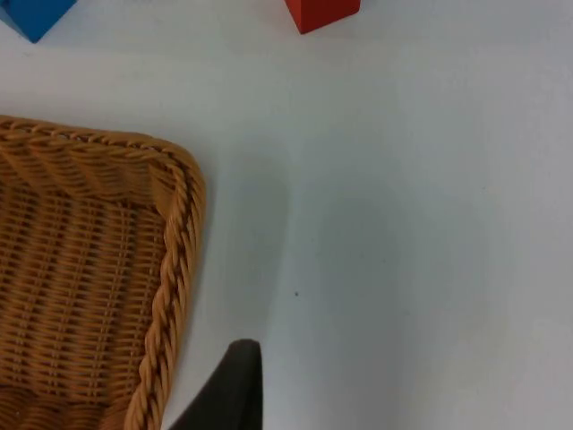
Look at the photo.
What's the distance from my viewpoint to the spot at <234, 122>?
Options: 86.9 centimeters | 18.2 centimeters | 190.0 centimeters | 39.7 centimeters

39.7 centimeters

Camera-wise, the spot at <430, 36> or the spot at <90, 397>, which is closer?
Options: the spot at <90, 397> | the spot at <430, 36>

the spot at <90, 397>

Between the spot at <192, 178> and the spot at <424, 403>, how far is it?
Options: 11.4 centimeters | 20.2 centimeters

20.2 centimeters

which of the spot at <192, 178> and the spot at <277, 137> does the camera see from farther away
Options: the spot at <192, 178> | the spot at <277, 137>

the spot at <277, 137>

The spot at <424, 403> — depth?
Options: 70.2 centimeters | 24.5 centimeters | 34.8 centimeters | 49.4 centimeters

34.8 centimeters

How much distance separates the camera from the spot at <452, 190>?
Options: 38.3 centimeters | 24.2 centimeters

38.3 centimeters

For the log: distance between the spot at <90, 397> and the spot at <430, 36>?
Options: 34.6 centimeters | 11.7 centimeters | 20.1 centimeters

34.6 centimeters

